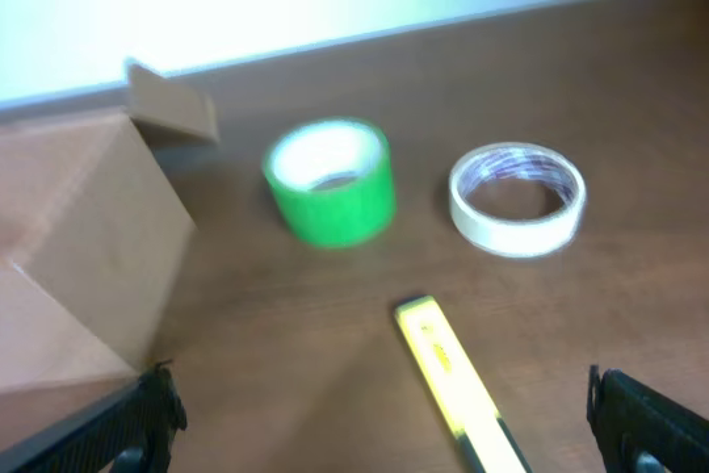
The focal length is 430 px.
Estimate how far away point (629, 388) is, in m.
0.08
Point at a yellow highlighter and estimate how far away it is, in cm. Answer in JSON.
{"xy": [489, 447], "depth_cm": 19.3}
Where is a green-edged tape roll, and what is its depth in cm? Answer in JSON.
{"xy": [326, 164], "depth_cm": 35.3}
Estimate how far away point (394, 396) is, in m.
0.23
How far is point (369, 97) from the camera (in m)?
0.45
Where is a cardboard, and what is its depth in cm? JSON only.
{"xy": [83, 224], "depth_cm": 22.3}
